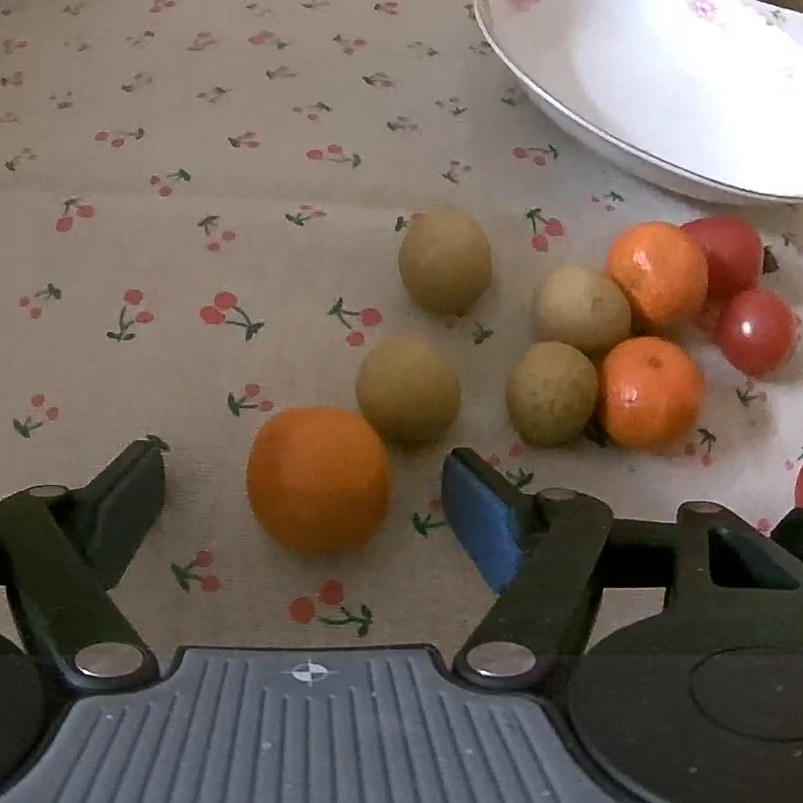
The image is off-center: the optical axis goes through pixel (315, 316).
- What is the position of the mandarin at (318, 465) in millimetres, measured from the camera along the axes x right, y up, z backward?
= (2, -34, -142)
